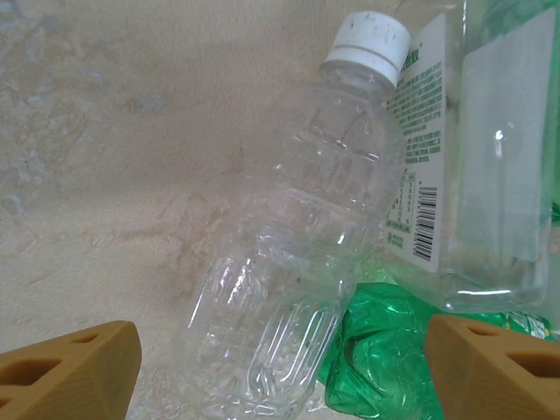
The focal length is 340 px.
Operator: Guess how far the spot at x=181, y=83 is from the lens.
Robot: about 17 cm
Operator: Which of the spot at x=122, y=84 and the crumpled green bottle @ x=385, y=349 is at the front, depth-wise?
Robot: the crumpled green bottle @ x=385, y=349
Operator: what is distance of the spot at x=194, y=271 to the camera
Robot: about 17 cm
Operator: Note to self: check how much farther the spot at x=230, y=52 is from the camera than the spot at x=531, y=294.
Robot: about 4 cm
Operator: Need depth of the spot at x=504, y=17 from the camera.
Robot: about 12 cm
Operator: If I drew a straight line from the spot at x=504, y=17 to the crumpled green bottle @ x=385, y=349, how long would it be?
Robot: about 13 cm
